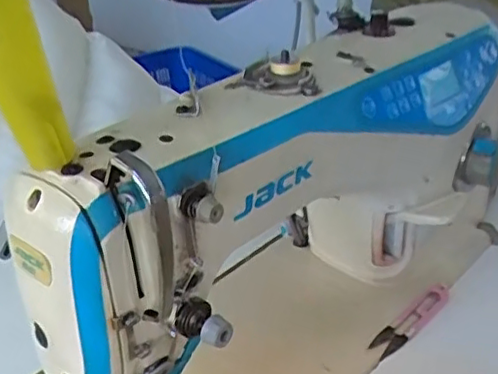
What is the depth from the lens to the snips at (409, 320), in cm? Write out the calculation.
Edges: (372, 349), (446, 286)
Physical size across the line of sight ≈ 8.4 cm
Size in pixels = √((446 − 372)² + (349 − 286)²) = 97 px
Focal length ≈ 630 px
Depth = focal length × physical size / size in pixels = 630 × 8.4 / 97 = 54.6 cm
